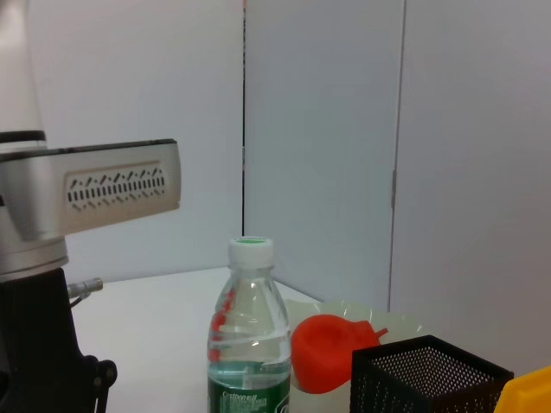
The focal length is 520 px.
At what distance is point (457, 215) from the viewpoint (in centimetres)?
57.1

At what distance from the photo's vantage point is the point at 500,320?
535 mm

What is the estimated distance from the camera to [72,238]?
861mm

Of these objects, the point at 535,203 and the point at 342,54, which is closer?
the point at 535,203

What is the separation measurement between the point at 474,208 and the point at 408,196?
0.094 m

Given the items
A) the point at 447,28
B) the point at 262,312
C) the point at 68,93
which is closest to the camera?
the point at 262,312

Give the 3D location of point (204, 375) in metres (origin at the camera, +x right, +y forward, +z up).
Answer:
(-0.074, 0.554, -0.178)

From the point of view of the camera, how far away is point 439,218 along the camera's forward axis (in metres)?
0.592

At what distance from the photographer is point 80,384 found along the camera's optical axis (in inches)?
12.72

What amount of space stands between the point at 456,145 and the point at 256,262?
312 mm

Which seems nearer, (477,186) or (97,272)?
(477,186)

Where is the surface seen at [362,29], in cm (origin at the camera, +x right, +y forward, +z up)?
(11.3, 68.0, 22.9)

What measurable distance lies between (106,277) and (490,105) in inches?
26.02

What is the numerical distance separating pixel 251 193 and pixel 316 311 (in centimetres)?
40.4

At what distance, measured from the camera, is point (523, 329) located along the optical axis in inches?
20.21

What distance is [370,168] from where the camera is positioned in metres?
0.685

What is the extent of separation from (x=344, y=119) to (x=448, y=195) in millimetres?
204

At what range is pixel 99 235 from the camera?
88.1cm

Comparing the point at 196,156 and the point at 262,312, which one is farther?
the point at 196,156

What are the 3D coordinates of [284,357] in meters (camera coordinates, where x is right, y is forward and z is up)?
(0.006, 0.367, -0.106)

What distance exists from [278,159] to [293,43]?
0.186 meters

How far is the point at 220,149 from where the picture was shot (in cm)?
95.9

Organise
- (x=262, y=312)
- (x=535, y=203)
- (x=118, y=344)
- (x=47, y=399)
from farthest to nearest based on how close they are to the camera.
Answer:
(x=118, y=344) → (x=535, y=203) → (x=262, y=312) → (x=47, y=399)
